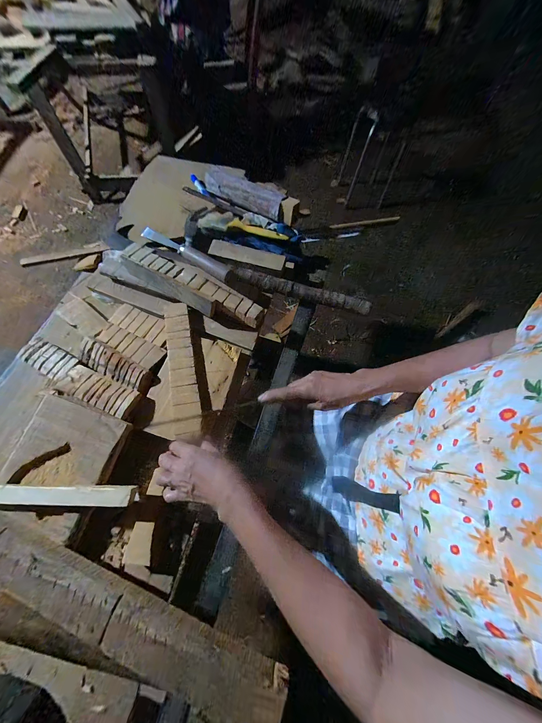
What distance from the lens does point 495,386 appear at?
0.223 m

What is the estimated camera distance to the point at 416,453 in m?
0.284

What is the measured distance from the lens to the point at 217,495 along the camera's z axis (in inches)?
12.04

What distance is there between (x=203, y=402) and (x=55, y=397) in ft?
0.785

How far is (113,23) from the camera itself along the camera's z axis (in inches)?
51.16

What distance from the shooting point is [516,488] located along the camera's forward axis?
0.184 metres

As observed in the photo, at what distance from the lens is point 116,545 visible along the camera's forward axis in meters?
0.360

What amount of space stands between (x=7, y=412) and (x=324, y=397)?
20.96 inches

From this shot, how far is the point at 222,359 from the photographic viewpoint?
0.461 meters

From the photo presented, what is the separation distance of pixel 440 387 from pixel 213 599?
1.292 feet

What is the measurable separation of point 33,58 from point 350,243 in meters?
1.782

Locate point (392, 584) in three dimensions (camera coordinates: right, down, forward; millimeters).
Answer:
(152, 280, 308)

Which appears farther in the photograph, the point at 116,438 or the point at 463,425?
the point at 116,438

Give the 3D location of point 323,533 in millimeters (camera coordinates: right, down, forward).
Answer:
(87, 284, 404)

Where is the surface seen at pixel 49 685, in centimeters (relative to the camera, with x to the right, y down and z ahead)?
(-27.1, 39.6, 29.9)

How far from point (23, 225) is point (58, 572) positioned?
83.08 inches

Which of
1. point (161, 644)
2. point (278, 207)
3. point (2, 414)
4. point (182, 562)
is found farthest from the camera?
point (278, 207)

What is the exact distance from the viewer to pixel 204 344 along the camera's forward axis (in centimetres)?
46.6

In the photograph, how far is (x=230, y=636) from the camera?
0.961 ft

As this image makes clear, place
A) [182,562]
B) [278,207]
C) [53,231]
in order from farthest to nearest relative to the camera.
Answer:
1. [53,231]
2. [278,207]
3. [182,562]

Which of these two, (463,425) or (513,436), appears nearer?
(513,436)

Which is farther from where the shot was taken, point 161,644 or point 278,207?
point 278,207

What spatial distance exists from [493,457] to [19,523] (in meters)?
0.566
